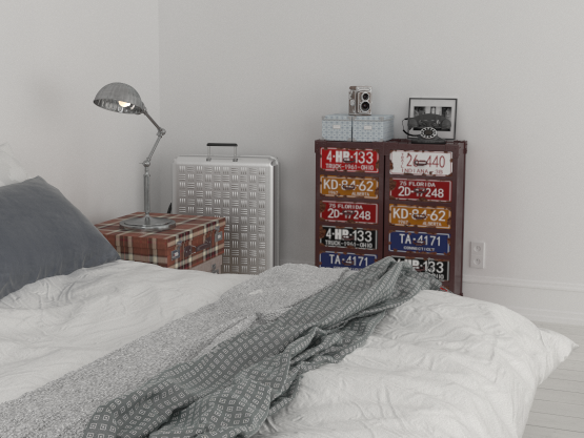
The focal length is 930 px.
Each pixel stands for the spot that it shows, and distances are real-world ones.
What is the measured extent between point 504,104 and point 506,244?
0.73m

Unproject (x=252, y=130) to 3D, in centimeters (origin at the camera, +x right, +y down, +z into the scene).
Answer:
(-23, -51, 535)

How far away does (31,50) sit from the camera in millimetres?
4288

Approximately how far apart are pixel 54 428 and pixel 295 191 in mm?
3437

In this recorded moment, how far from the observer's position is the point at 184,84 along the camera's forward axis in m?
5.45

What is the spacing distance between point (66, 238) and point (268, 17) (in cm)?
224

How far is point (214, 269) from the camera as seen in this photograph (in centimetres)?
465

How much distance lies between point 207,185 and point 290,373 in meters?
2.89

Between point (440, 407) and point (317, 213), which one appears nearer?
point (440, 407)

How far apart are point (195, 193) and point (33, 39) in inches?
51.5

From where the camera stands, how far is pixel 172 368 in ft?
7.28

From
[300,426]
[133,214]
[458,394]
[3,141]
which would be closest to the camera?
[300,426]

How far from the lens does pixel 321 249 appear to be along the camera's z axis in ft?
16.5

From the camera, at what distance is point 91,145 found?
484 cm

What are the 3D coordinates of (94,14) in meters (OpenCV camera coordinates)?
(-1.03, -1.07, 4.78)

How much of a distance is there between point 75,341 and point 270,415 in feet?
2.80

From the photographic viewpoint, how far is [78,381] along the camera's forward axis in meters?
2.28

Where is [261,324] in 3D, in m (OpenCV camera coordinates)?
(-0.09, 0.31, 2.81)

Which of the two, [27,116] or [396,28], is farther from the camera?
[396,28]

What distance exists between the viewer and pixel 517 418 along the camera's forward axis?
2.59 m

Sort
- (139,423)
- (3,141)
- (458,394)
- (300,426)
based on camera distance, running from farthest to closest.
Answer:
(3,141)
(458,394)
(300,426)
(139,423)

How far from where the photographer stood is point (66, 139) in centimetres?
462

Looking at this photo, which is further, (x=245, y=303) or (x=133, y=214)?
(x=133, y=214)
